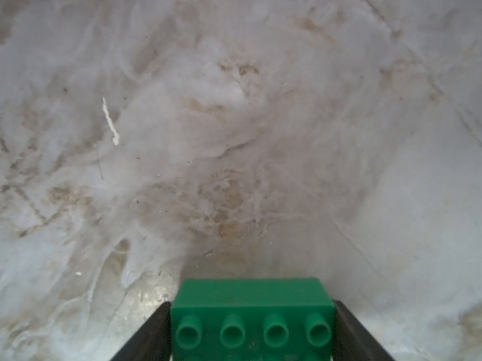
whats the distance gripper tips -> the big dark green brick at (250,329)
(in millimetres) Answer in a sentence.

The big dark green brick at (250,329) sits 11 mm from the gripper's fingertips.

